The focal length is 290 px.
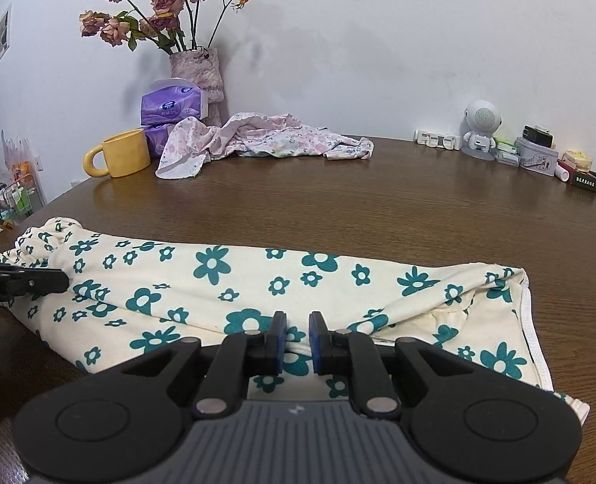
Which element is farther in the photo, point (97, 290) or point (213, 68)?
point (213, 68)

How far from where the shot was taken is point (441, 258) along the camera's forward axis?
0.770ft

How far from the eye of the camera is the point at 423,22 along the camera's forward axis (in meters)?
0.476

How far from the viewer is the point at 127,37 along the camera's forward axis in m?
0.468

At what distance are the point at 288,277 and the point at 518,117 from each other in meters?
0.707

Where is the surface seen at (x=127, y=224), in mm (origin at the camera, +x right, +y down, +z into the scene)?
(-209, -23, 314)

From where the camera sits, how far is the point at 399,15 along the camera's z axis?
0.485m

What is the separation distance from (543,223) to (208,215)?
42.8 centimetres

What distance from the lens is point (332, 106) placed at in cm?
65.6

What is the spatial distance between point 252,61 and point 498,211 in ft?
2.160

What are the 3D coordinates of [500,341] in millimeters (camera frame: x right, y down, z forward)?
(125, 60, 140)

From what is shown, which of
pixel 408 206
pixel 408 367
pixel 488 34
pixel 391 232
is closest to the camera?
pixel 408 367

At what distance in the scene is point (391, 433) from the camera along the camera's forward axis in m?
0.045

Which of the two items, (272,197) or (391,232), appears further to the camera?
(272,197)

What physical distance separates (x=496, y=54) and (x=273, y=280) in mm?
714

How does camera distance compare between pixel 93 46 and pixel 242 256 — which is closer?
pixel 242 256

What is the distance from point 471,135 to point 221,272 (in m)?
0.620

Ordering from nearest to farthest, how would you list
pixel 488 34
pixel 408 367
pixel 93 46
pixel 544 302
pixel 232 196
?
pixel 408 367 < pixel 544 302 < pixel 232 196 < pixel 488 34 < pixel 93 46

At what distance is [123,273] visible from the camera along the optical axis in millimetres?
207

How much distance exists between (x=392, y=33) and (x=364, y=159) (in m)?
0.350

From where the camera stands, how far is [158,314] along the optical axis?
0.174m

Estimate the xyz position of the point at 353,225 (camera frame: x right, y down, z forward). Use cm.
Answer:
(5.5, -1.6, 28.6)

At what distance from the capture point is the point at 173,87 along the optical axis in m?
0.531
